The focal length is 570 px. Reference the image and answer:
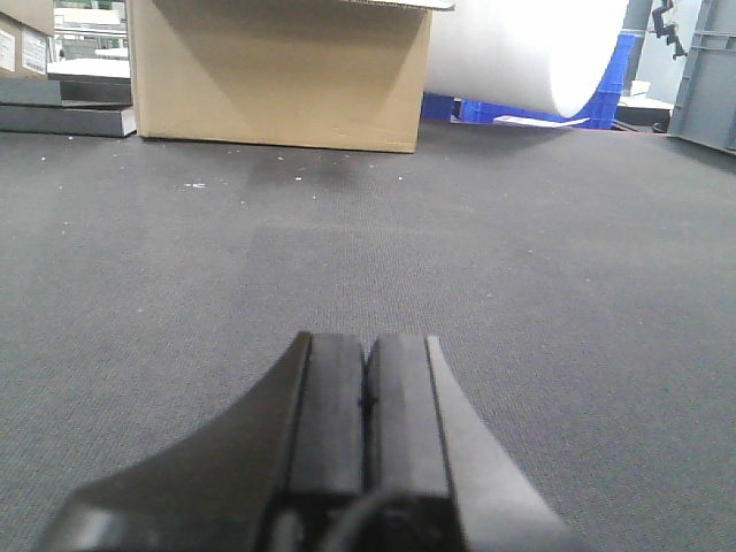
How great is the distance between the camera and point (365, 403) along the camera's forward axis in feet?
0.299

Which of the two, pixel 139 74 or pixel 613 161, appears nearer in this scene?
pixel 139 74

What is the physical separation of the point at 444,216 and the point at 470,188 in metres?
0.142

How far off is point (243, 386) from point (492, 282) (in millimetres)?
254

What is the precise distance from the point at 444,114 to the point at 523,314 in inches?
37.16

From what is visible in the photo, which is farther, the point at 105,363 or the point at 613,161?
the point at 613,161

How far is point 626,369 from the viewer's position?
38.3 cm

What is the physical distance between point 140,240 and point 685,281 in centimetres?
50.6

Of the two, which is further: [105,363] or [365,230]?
[365,230]

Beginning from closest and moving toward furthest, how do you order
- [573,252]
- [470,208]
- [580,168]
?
[573,252] → [470,208] → [580,168]

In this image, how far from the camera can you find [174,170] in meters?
0.758

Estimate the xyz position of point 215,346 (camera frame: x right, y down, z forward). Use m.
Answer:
(-0.091, 0.063, 0.374)

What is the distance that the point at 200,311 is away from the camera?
0.415 metres

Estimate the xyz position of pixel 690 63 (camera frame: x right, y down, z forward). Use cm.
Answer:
(68.2, -38.0, 116.4)

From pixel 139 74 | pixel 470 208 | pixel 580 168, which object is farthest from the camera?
pixel 580 168

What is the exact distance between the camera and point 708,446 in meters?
0.315

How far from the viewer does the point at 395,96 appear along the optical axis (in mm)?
914

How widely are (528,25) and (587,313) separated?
68.7cm

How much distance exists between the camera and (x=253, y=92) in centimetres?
88.4

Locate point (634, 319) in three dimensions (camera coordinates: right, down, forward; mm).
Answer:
(220, 54, 452)

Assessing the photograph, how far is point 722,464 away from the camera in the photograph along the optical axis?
303 mm

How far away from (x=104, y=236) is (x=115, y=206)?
0.089 m

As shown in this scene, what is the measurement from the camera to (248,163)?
813 mm
